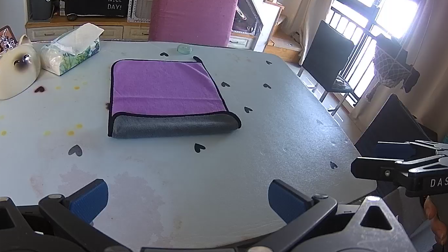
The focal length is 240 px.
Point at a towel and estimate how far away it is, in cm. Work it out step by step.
Position in the image: (168, 96)
Opposite edges: (109, 99), (221, 95)
Span in pixels = sqrt((221 - 109)**2 + (99 - 95)**2) = 112 px
True span ~ 29.9 cm
Distance from the camera = focal length * true span / span in pixels = 240 * 29.9 / 112 = 64.1 cm
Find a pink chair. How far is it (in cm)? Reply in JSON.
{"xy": [194, 13], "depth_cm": 196.7}
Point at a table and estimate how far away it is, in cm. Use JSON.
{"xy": [287, 96], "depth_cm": 76.4}
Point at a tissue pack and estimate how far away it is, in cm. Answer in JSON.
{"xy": [72, 52], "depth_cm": 57.9}
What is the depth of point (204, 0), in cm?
192.1
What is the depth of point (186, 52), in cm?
81.4
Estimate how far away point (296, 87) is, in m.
0.83
